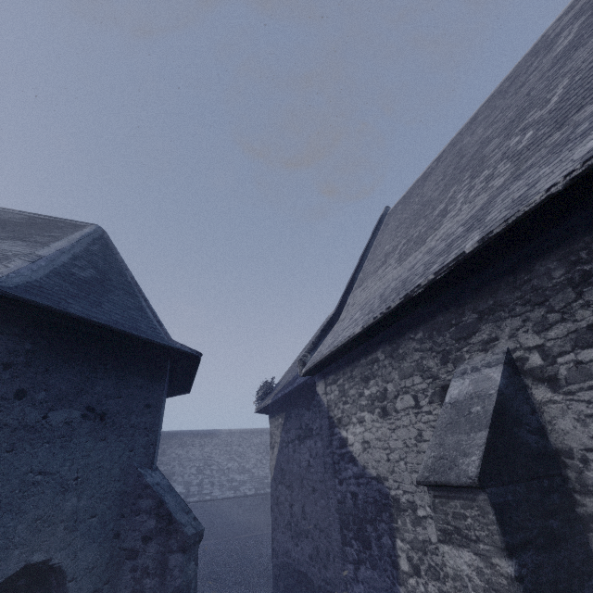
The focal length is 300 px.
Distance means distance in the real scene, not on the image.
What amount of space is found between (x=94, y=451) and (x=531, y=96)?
9632mm

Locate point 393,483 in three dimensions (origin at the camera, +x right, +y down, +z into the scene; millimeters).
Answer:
(1467, 2829, 4492)

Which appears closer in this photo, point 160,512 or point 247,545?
point 160,512

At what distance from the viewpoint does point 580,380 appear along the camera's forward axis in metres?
2.58

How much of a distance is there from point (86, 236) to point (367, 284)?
24.9ft

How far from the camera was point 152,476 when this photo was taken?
5.45 m

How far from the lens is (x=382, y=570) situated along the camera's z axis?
14.7 ft

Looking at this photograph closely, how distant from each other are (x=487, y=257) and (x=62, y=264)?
7.46m

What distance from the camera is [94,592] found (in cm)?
435

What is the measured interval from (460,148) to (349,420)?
23.4 feet

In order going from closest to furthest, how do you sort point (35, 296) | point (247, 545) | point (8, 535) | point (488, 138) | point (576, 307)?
point (576, 307), point (8, 535), point (35, 296), point (488, 138), point (247, 545)

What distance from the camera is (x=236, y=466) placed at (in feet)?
97.7

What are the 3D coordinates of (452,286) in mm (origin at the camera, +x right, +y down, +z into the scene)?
(2074, -129, 3939)

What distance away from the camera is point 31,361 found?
14.8 feet

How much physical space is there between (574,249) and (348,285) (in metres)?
6.50

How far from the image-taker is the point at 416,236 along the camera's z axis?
254 inches

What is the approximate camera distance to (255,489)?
90.5 feet

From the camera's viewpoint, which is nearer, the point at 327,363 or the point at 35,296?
the point at 35,296

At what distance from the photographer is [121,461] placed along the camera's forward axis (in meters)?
5.20

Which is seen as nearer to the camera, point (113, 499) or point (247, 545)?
point (113, 499)

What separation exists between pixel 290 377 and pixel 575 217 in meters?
9.64

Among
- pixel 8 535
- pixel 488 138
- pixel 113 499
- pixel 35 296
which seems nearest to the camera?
pixel 8 535

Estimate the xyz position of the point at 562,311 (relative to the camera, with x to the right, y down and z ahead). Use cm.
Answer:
(248, 14, 276)
